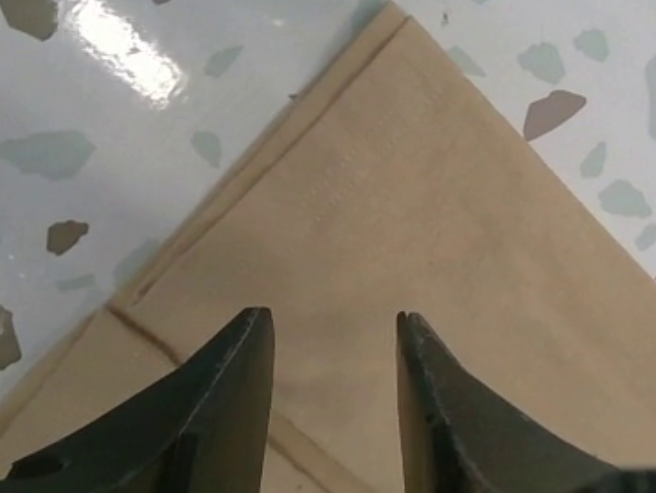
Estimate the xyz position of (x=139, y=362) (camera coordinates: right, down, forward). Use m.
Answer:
(-0.055, 0.034, 0.213)

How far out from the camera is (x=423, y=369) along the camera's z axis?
0.108m

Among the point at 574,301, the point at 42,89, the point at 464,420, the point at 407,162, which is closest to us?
the point at 464,420

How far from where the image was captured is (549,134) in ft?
0.774

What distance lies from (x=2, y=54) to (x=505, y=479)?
0.184m

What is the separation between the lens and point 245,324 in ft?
0.435

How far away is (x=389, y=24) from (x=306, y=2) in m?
0.027

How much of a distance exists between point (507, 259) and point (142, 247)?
0.388 ft

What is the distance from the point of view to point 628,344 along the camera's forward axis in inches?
9.86

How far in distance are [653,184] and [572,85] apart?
0.049m

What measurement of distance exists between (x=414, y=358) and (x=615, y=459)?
0.581 feet

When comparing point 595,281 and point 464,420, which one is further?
point 595,281

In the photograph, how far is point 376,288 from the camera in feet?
0.744

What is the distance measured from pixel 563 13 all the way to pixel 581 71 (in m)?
0.021

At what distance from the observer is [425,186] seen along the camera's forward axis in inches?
8.91

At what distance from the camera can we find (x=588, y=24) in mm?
236

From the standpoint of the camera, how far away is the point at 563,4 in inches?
9.17

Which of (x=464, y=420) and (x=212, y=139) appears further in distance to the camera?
(x=212, y=139)

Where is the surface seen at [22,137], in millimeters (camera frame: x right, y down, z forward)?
(-85, -31, 200)

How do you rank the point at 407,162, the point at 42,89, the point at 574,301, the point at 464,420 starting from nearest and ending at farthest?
the point at 464,420 → the point at 42,89 → the point at 407,162 → the point at 574,301

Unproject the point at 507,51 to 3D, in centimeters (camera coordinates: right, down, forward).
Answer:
(6.1, -6.6, 23.0)

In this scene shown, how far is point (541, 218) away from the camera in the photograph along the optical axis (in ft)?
0.778

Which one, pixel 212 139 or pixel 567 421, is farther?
pixel 567 421
